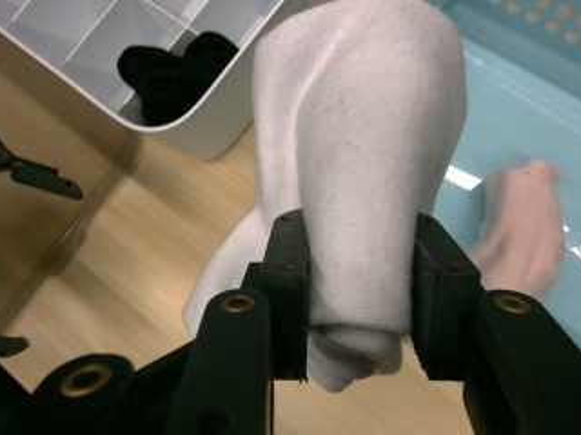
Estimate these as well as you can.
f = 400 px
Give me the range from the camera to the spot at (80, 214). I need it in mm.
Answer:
Looks like 330 mm.
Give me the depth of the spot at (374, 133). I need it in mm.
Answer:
About 77 mm from the camera.
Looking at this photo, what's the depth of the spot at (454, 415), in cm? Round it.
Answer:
Roughly 25 cm.
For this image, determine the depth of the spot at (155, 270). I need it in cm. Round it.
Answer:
It's about 31 cm away.
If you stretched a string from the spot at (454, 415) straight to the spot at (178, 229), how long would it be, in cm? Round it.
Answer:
About 24 cm apart.
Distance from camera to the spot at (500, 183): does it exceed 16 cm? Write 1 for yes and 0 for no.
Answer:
1
